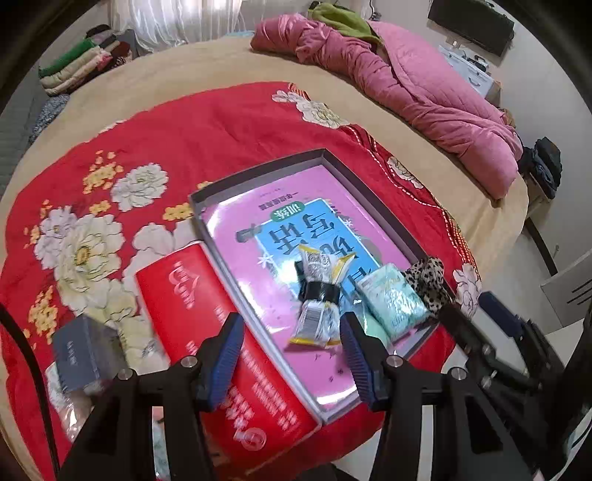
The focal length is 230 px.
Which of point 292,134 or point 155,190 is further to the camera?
point 292,134

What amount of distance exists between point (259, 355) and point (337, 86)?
776mm

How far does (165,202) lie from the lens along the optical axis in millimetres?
290

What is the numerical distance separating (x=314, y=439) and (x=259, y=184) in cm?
33.1

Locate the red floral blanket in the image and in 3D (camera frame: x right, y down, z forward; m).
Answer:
(222, 122), at (-0.145, -0.275, 0.385)

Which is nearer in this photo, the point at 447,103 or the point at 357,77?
the point at 447,103

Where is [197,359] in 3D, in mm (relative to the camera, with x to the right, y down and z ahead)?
(-38, 40, 78)

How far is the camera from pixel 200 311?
0.500 feet

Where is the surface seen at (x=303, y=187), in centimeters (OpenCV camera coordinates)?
(1.4, -10.6, 32.4)

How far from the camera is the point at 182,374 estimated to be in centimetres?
6.8

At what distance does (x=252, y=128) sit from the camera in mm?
375

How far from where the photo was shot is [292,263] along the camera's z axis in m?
0.268

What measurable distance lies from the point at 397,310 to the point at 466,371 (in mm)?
154

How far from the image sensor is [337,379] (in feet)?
0.701

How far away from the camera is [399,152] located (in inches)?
16.88

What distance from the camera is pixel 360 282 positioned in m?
0.244

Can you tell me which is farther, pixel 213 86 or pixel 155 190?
pixel 213 86

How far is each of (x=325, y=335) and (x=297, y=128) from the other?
36.3 centimetres
